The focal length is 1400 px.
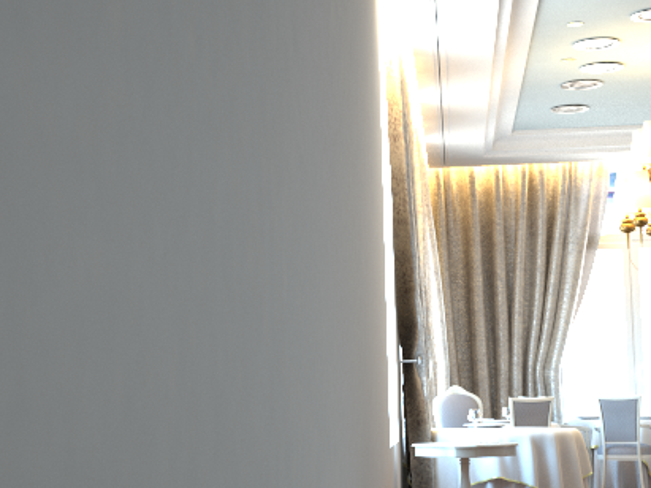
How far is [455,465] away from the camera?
39.5 ft

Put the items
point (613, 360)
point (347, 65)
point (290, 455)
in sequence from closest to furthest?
point (290, 455) < point (347, 65) < point (613, 360)

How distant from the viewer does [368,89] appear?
8.99m

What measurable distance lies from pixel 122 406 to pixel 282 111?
2297 mm

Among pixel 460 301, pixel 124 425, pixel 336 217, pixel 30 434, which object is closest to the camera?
pixel 30 434

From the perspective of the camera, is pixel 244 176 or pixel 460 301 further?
pixel 460 301

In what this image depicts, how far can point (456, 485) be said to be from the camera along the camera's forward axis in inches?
473

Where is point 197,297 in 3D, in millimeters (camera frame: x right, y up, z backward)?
(-254, -105, -2763)

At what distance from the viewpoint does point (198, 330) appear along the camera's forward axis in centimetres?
277

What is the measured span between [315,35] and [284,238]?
149 centimetres

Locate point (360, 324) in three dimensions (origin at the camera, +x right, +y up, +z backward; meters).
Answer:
(0.18, -0.43, -7.52)

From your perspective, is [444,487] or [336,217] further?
[444,487]

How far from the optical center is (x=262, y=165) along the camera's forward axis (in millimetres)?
3793

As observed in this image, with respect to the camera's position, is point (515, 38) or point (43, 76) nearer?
point (43, 76)

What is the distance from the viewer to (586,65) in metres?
13.9

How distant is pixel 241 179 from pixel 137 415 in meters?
1.28

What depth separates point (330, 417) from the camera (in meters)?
5.57

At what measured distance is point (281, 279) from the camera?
13.5ft

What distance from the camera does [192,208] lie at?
2.74 meters

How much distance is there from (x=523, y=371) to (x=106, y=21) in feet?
53.5

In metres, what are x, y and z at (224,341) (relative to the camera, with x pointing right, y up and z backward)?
(-0.22, -0.21, -3.07)

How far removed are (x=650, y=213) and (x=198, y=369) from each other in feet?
37.3

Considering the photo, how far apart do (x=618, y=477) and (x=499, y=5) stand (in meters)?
7.15
